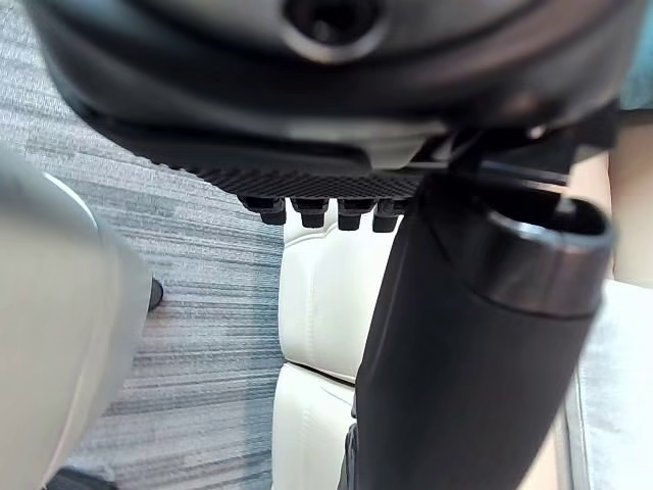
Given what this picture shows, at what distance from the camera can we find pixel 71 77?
0.150 ft

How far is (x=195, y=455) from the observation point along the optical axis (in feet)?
2.047

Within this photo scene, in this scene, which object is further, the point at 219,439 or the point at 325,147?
the point at 219,439

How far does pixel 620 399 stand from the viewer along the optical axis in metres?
0.449

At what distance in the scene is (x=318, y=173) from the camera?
2.51 inches

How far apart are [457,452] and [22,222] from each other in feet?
0.625

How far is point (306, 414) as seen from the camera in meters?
0.464

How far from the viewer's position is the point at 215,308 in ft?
2.102

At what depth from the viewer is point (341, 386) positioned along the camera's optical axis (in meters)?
0.411

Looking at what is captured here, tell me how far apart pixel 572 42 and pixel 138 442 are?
766mm

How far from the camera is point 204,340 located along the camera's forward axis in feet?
2.067

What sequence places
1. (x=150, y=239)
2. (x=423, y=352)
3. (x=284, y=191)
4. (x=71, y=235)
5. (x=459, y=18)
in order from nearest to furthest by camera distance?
(x=459, y=18), (x=423, y=352), (x=284, y=191), (x=71, y=235), (x=150, y=239)

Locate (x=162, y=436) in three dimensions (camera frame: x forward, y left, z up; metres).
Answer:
(0.591, 0.345, -0.341)

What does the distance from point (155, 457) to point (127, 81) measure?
75.1cm

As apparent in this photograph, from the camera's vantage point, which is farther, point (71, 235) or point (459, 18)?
point (71, 235)

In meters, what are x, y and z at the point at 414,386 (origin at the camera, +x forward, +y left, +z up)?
(0.063, -0.016, -0.026)

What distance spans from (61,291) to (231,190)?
0.462ft

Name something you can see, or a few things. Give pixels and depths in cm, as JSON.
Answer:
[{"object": "floor", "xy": [195, 255], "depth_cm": 62.1}]
